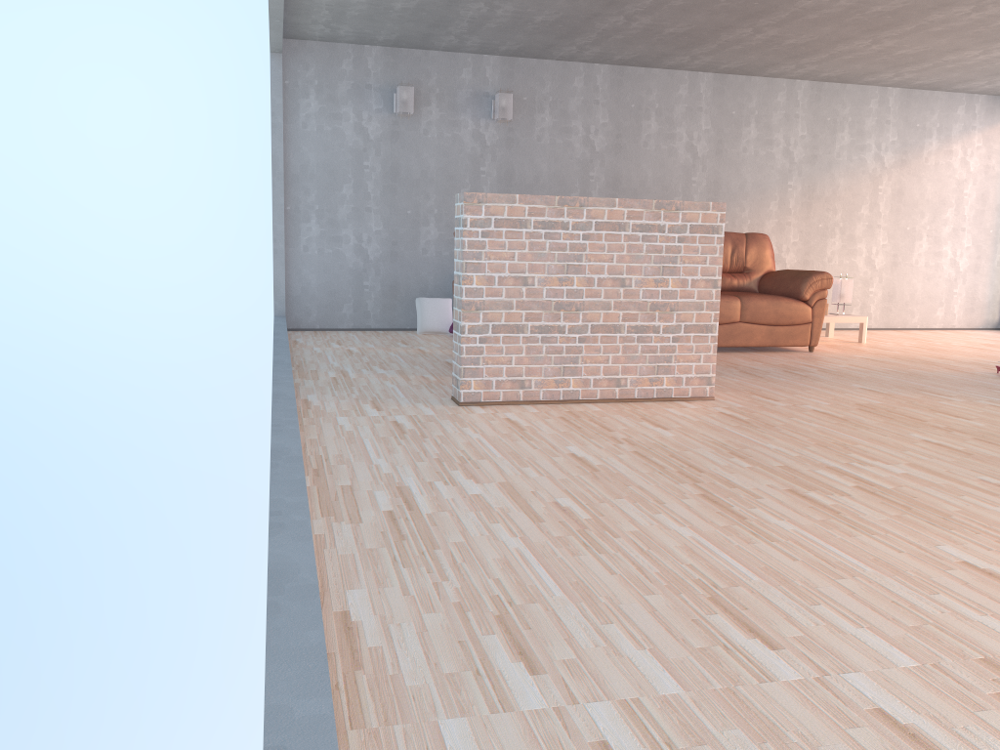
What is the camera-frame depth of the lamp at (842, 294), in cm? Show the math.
Edges: (844, 275), (839, 314)
Real size across the view ≈ 36.8 cm
Size in the image = √((844 − 839)² + (314 − 275)²) = 39 px
Focal length ≈ 870 px
Distance from the camera = focal length × real size ÷ size in the image = 870 × 36.8 ÷ 39 = 820.9 cm
